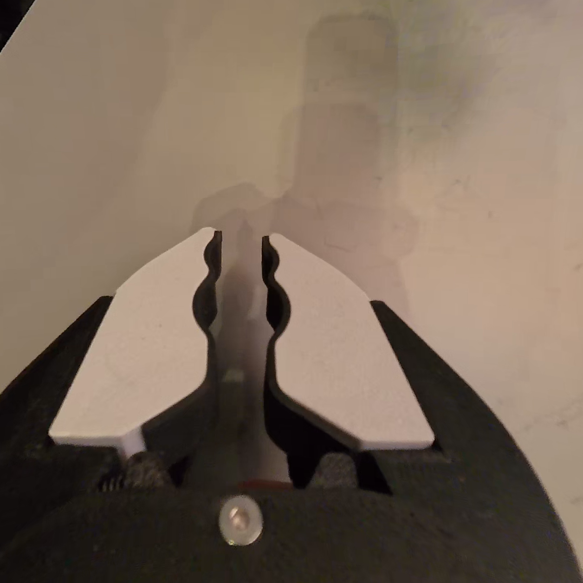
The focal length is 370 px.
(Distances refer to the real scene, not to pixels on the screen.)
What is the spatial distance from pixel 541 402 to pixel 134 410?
162 mm

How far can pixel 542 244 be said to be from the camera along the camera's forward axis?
18.7 cm

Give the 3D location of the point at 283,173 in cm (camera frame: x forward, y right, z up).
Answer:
(17.4, -0.6, 5.7)

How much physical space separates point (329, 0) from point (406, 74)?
6.5 centimetres

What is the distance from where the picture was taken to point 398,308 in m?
0.167

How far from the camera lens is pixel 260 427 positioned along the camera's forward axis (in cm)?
14.5

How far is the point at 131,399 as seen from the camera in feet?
0.225

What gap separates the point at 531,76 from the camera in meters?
0.214

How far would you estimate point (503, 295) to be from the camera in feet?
0.581

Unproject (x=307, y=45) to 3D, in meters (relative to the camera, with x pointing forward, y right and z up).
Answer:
(0.196, 0.007, 0.135)

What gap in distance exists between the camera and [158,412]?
6.7cm

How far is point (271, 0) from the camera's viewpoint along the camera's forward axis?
0.655ft

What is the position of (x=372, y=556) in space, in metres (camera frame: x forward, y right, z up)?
(0.052, 0.009, -0.033)

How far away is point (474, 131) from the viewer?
0.650 feet
